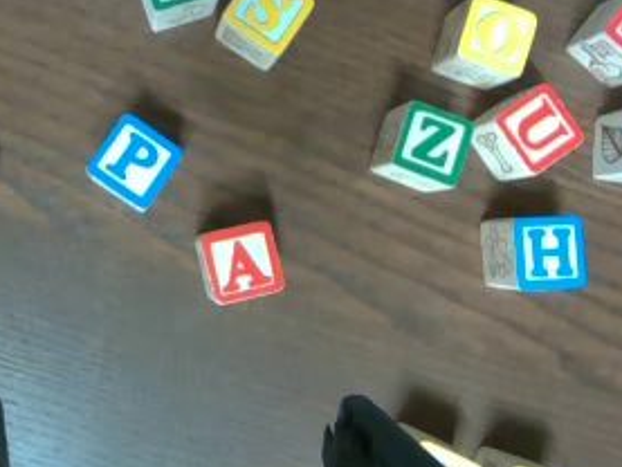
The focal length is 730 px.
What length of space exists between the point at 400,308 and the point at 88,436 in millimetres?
151

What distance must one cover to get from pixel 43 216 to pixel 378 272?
0.154 meters

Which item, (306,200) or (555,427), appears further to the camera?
(555,427)

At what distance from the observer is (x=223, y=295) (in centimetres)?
30.1

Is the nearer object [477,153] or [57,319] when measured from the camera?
[57,319]

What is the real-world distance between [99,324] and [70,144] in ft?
0.268

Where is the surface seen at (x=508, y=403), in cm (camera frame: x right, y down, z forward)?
(8.7, 7.6, 36.1)

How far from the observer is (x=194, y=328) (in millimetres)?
327

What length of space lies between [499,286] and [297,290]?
89 mm

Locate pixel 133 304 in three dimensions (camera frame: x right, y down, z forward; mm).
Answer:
(-79, 32, 320)

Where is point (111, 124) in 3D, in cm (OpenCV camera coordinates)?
(-9.0, -4.9, 31.8)

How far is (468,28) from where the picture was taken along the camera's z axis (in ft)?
1.072

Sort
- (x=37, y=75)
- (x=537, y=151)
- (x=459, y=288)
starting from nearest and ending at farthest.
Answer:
(x=37, y=75) → (x=537, y=151) → (x=459, y=288)

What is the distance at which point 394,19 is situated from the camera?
13.83 inches

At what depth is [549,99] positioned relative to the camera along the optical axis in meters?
0.334

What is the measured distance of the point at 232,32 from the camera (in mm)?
310

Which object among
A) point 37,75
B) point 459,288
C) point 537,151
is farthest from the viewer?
point 459,288

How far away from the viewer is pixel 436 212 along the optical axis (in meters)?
0.355

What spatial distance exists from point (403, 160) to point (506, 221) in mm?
55

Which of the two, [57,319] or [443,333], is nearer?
[57,319]

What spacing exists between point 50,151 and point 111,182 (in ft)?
0.146

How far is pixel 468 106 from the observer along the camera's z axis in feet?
1.181

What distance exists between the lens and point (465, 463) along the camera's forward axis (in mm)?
323
